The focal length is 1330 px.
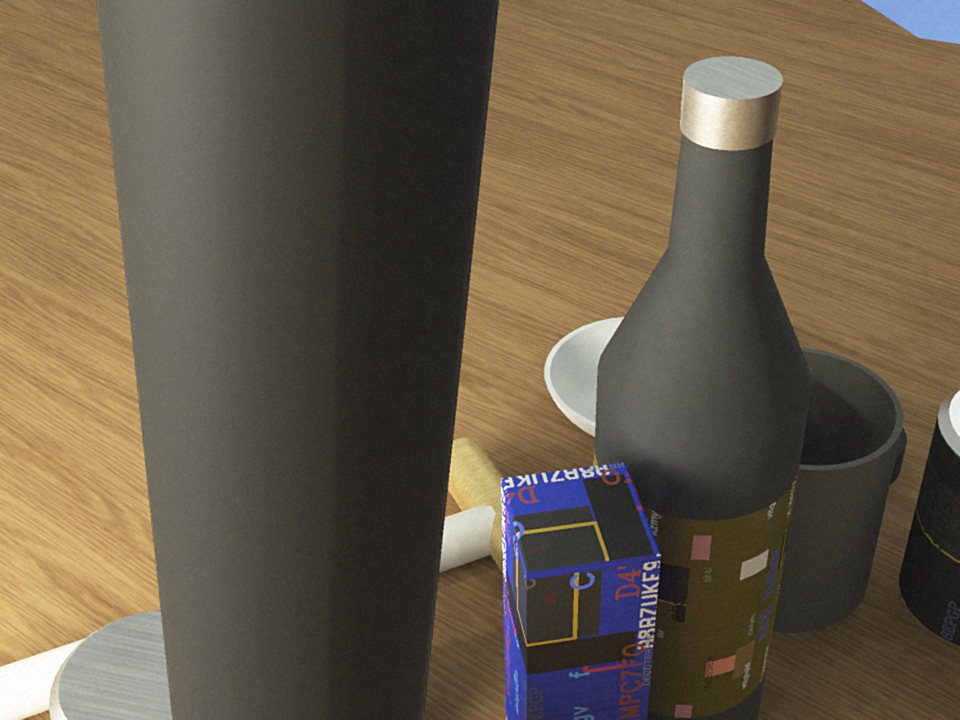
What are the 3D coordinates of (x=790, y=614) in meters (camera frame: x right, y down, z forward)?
(0.143, 0.117, 0.613)

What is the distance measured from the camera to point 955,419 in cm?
57.0

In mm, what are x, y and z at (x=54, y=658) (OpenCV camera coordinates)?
(-187, 132, 586)

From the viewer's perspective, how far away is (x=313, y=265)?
0.20 m

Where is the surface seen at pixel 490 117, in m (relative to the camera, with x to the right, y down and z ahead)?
(0.008, -0.190, 1.041)

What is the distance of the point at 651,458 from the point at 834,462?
224mm

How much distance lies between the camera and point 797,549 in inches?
23.13

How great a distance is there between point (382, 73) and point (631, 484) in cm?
28.3

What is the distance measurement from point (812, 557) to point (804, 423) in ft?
0.47

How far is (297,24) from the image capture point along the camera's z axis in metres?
0.17

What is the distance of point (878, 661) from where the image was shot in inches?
23.85

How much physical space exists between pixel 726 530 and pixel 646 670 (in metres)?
0.06

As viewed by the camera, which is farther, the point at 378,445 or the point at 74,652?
the point at 74,652

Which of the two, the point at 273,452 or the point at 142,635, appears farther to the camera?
the point at 142,635

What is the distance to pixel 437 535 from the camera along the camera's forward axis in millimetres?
264

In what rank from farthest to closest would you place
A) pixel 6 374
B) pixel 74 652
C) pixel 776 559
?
pixel 6 374 → pixel 776 559 → pixel 74 652

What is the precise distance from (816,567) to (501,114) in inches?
21.64

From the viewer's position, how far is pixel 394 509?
239 mm

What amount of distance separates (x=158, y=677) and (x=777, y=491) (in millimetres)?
225

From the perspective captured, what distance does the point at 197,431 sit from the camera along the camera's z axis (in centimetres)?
22.2

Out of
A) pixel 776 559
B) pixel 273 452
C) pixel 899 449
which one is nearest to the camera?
pixel 273 452

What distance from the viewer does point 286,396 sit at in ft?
0.70

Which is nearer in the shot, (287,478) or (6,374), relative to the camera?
(287,478)
